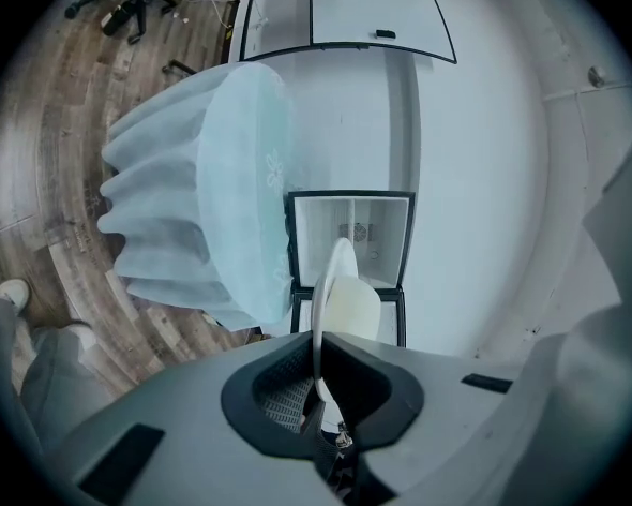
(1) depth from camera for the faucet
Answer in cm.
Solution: There isn't a faucet in this view.
(2) If I'm looking through this camera, how far away is the spot at pixel [187, 249]? Answer in cm.
Solution: The camera is 23.8 centimeters from the spot at pixel [187, 249].
(3) depth from camera for the open white fridge
Answer in cm.
Solution: Roughly 79.9 centimeters.
